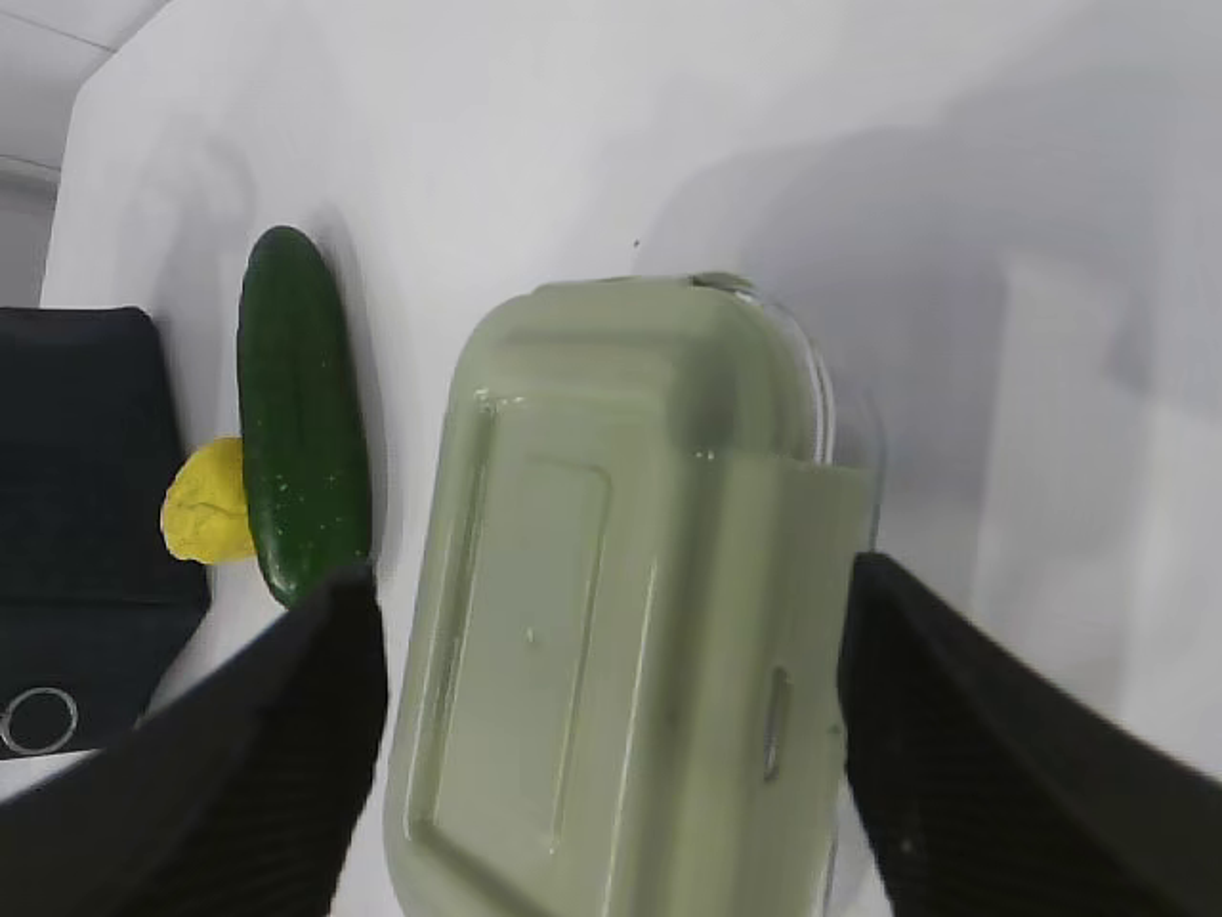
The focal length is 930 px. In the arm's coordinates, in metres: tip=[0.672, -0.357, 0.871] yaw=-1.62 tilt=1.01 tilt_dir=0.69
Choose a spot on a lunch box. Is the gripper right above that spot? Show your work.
Lunch box: pixel (631, 612)
Where the gripper would land: (794, 626)
Error right in the image: about -0.024 m
Error up in the image: about 0.003 m
Image right, in the arm's axes = (cos(yaw), sin(yaw)) = (cos(-1.62), sin(-1.62)) = (-0.049, -0.999)
Image up, in the arm's axes = (-sin(yaw), cos(yaw)) = (0.999, -0.049)
Move = error right * image right + error up * image up = -0.024 * (-0.049, -0.999) + 0.003 * (0.999, -0.049) = (0.004, 0.024) m
New position = tip + move = (0.672, -0.357) + (0.004, 0.024) = (0.676, -0.333) m
Distance to move = sqrt(0.004^2 + 0.024^2) = 0.024 m
Lined up (within 0.02 m)? 0.024 >= 0.02, so no
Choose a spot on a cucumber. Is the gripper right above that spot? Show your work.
Cucumber: pixel (302, 440)
Where the gripper would land: (794, 626)
Error right in the image: about -0.232 m
Error up in the image: about 0.076 m
Image right, in the arm's axes = (cos(yaw), sin(yaw)) = (cos(-1.62), sin(-1.62)) = (-0.049, -0.999)
Image up, in the arm's axes = (-sin(yaw), cos(yaw)) = (0.999, -0.049)
Move = error right * image right + error up * image up = -0.232 * (-0.049, -0.999) + 0.076 * (0.999, -0.049) = (0.087, 0.228) m
New position = tip + move = (0.672, -0.357) + (0.087, 0.228) = (0.759, -0.129) m
Distance to move = sqrt(0.087^2 + 0.228^2) = 0.244 m
Lined up (within 0.02 m)? 0.244 >= 0.02, so no
